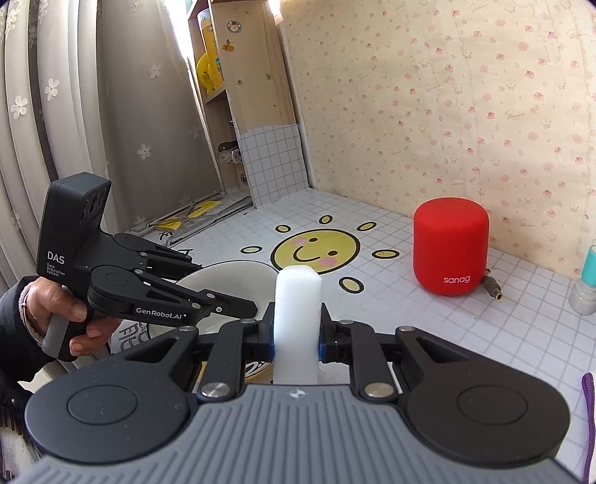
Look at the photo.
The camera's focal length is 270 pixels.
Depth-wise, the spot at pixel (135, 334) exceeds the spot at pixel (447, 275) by 0.048 metres.
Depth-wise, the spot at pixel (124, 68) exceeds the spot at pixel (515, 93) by 0.260 metres.
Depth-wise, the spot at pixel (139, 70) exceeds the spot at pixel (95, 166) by 0.071 metres.
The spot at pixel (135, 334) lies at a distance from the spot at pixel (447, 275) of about 0.342 metres.
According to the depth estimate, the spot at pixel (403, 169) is 0.384 metres from the camera.
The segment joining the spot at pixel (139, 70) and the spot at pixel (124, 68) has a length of 0.038 metres.
